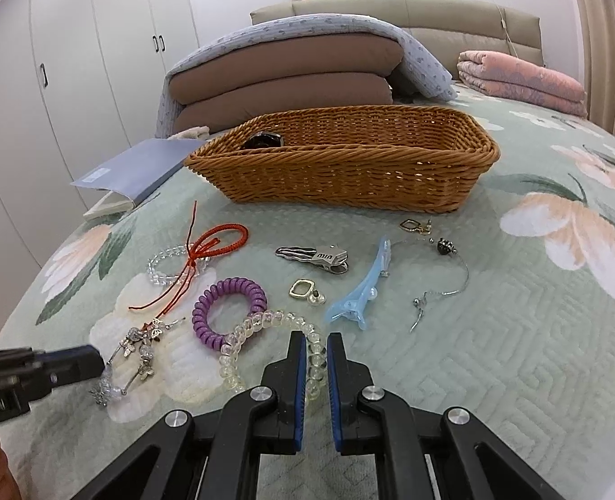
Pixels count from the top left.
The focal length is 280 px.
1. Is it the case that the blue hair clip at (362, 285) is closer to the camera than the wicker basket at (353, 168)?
Yep
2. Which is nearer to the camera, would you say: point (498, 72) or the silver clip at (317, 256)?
The silver clip at (317, 256)
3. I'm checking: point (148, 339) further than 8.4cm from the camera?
Yep
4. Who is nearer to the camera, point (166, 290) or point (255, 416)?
Point (255, 416)
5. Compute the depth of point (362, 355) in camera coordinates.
Roughly 13.0cm
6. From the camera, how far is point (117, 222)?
Roughly 34.6cm
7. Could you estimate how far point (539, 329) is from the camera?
Roughly 11.3cm
